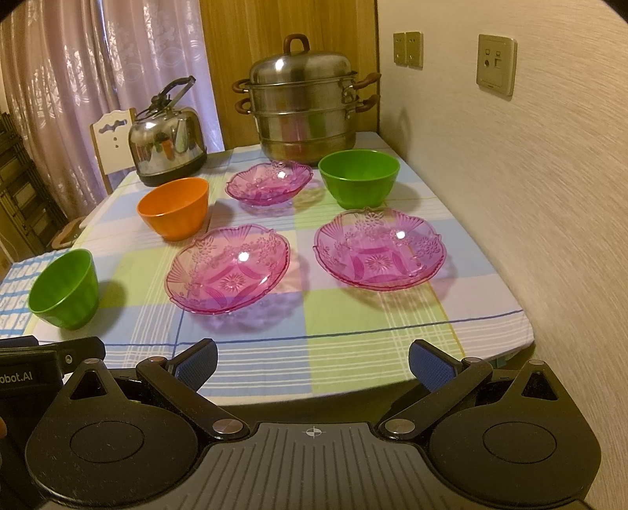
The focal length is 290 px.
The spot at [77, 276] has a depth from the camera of 413mm.
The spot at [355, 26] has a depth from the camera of 634mm.
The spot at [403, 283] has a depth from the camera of 359mm.
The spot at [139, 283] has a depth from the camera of 442mm.
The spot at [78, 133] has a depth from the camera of 1357mm.
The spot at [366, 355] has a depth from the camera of 314mm.
